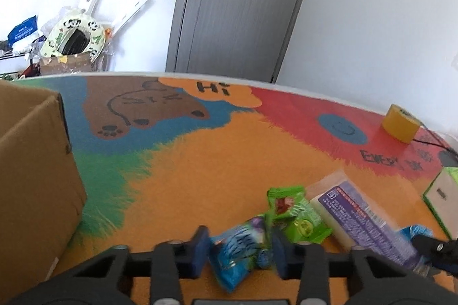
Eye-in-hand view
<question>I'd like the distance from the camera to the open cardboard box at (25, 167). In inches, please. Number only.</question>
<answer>3.1</answer>
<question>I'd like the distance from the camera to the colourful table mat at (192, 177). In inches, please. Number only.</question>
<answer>8.5</answer>
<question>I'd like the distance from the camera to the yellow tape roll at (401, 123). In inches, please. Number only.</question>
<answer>16.1</answer>
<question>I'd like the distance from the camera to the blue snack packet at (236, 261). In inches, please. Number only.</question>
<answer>5.6</answer>
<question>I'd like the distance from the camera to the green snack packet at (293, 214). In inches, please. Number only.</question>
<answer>6.9</answer>
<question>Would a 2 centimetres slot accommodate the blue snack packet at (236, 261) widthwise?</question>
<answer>No.</answer>
